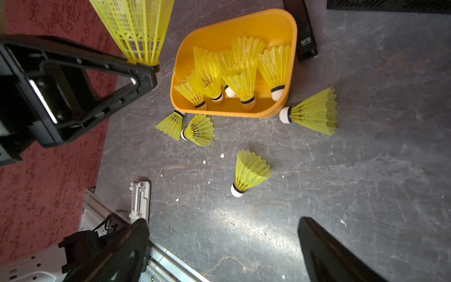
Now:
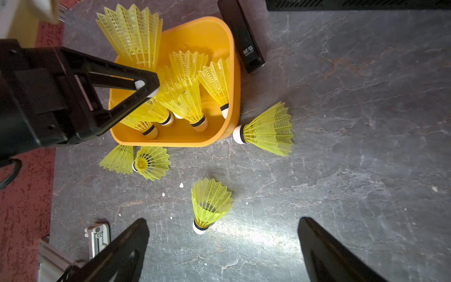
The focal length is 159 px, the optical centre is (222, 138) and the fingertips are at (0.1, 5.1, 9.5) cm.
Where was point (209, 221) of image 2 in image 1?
[249, 184]
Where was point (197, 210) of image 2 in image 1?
[238, 174]
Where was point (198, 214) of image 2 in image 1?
[239, 177]
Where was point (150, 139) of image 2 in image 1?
[203, 110]
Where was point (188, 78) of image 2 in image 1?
[245, 61]
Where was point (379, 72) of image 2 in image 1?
[433, 70]
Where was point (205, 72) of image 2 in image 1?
[265, 56]
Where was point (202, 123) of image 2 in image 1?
[250, 102]
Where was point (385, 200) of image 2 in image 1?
[422, 186]
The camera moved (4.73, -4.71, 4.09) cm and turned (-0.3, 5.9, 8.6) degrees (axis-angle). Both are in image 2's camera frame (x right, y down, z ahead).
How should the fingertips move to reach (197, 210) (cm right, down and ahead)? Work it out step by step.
In image 1: (238, 174)
Lens distortion: small
With the camera's turn undone = (238, 174) rotated by (0.3, -5.9, -8.6) degrees = (227, 171)
Parallax in y = 171 - 210 = -39 px
Pixels from centre = 171 - 138 = 33 px
Depth = (focal length · move down - pixels from centre · move ahead) / parallax = (159 · (-4.71) - 33 · 4.09) / (-39) = (-748.89 - 134.97) / (-39) = -883.86 / (-39) = 22.7 cm
Right of the camera ≈ -3.6 cm
Down from the camera ≈ 9.7 cm
From the fingertips = (right, down, depth) - fingertips = (-3.6, 9.7, 22.7) - (0.1, 5.1, 9.5) = (-3.7, 4.6, 13.2) cm
Between the fingers? no
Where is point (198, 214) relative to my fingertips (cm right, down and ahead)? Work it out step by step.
In image 1: (239, 177)
Lens distortion: small
With the camera's turn undone = (239, 177) rotated by (0.3, -5.9, -8.6) degrees = (228, 174)
Parallax in y = 174 - 214 = -40 px
Pixels from centre = 174 - 138 = 36 px
Depth = (focal length · move down - pixels from centre · move ahead) / parallax = (159 · (-4.71) - 36 · 4.09) / (-40) = (-748.89 - 147.24) / (-40) = -896.13 / (-40) = 22.4 cm
Right of the camera ≈ -3.4 cm
Down from the camera ≈ 10.1 cm
From the fingertips = (right, down, depth) - fingertips = (-3.4, 10.1, 22.4) - (0.1, 5.1, 9.5) = (-3.5, 5.0, 12.9) cm
Between the fingers? no
